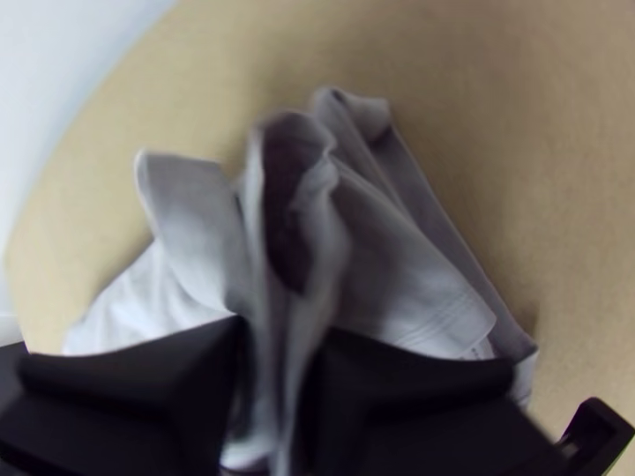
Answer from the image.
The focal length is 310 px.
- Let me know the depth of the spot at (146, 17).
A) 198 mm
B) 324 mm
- A)
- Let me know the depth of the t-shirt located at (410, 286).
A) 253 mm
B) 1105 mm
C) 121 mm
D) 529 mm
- C)
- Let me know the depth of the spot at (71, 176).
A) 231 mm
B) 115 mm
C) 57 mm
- A)
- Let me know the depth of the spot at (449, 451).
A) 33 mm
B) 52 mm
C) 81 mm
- A)
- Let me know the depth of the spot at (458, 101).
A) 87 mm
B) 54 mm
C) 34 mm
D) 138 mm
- D)
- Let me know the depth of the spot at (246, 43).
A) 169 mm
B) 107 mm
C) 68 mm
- A)
